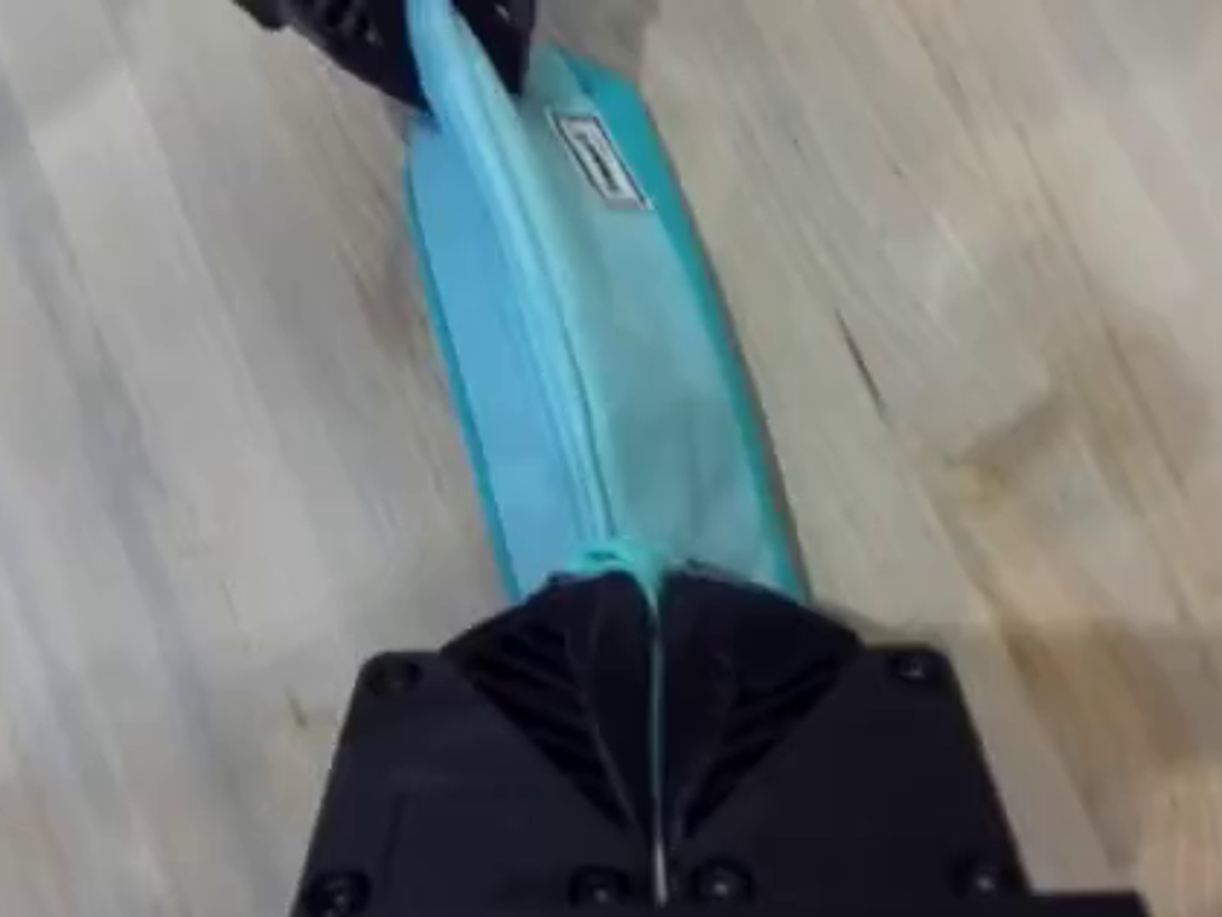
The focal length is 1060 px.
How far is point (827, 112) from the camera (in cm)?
32.2
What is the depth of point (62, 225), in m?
0.38
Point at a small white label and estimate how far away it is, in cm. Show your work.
Position in the image: (586, 135)
Endpoints: (572, 114), (627, 207)
Span in pixels = sqrt((627 - 572)**2 + (207 - 114)**2) = 108 px
Physical span ~ 3.1 cm
Depth = focal length * physical span / span in pixels = 1060 * 3.1 / 108 = 30.4 cm
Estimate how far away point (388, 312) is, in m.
0.35
